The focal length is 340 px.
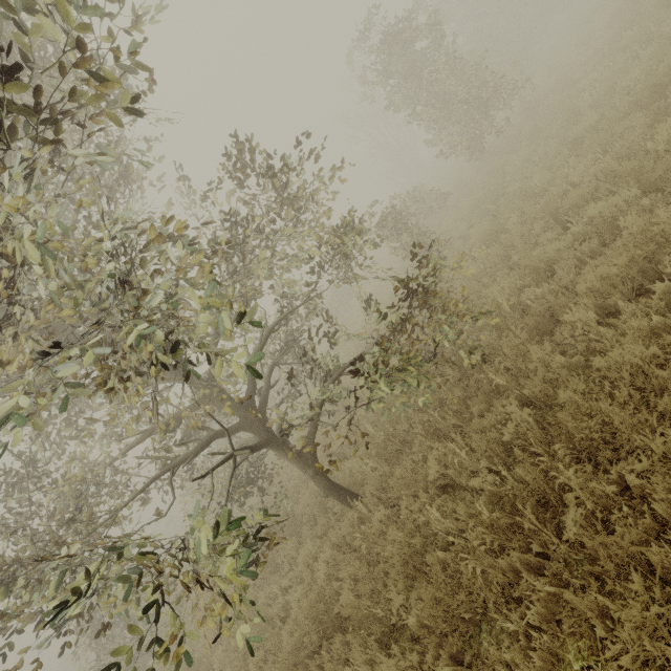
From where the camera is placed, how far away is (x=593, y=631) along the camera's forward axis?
2846 millimetres

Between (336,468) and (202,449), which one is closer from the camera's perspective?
(336,468)

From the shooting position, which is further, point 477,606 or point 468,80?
point 468,80

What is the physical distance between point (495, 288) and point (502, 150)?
8759mm

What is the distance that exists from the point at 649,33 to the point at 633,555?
39.9 feet

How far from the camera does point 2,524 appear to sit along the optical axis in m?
3.81

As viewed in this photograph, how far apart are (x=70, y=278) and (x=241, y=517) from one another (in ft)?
6.13

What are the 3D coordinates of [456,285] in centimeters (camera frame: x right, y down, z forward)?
(306, -126, 848)

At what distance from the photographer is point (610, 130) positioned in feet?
21.6

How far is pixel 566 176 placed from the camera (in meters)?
7.82

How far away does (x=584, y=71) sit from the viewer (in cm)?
1101

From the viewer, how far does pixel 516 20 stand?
699 inches

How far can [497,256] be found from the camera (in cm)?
816

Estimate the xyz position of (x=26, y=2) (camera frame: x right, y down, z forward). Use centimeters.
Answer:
(-213, -230, 232)

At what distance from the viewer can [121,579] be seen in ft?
6.77

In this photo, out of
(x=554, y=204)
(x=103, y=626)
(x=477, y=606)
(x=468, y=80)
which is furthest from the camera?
(x=468, y=80)

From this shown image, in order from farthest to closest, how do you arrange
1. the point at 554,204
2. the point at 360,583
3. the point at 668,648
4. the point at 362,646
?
the point at 554,204 > the point at 360,583 > the point at 362,646 > the point at 668,648

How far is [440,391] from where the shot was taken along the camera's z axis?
6461 mm

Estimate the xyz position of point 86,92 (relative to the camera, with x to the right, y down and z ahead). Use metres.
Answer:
(-1.45, -1.41, 1.96)

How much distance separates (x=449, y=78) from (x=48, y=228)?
1406 centimetres

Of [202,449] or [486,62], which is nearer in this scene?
[202,449]

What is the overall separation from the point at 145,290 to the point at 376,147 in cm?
3446

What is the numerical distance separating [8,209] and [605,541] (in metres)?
4.53
